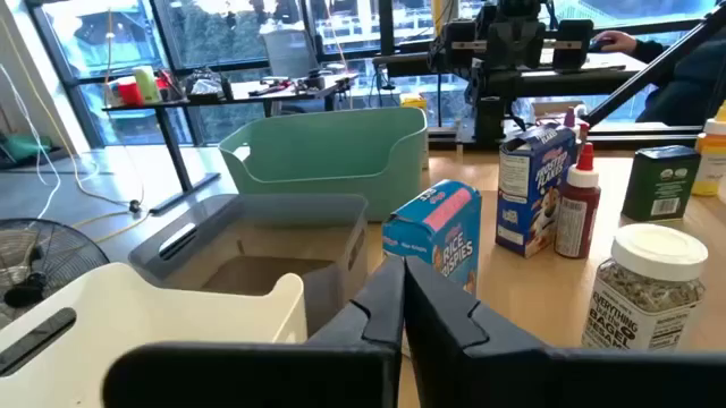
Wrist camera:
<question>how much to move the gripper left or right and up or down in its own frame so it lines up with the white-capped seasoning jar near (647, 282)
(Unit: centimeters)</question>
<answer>Right by 15.3 centimeters, then down by 5.8 centimeters.</answer>
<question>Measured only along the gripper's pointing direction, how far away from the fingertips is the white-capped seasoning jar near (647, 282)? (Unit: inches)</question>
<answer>3.4 inches.</answer>
